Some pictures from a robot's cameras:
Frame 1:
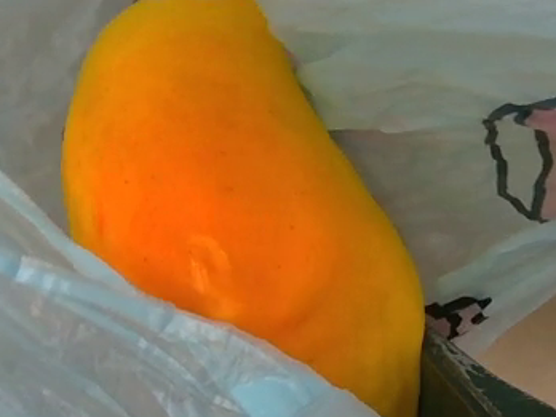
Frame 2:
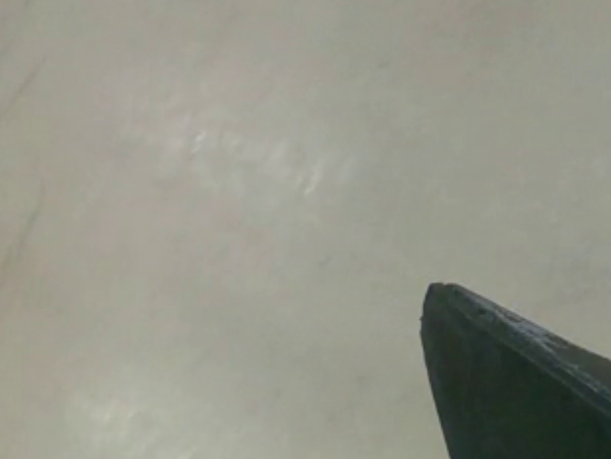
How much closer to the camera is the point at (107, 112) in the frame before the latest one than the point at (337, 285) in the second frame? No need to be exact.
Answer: 214 mm
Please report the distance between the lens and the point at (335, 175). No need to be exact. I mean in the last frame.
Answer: approx. 330 mm
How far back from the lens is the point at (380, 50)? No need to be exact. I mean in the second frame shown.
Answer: approx. 328 mm
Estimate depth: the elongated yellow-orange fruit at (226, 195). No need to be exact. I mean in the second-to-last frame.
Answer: approx. 108 mm
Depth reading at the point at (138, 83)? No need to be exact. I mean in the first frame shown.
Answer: approx. 114 mm
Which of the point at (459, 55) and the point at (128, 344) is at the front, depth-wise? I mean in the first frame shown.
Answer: the point at (128, 344)
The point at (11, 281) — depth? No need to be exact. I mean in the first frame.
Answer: approx. 89 mm
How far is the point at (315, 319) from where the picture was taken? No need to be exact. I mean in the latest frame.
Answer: approx. 329 mm
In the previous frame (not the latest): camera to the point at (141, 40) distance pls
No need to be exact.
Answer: approx. 118 mm
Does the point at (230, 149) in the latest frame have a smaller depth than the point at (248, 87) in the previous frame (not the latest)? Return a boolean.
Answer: false
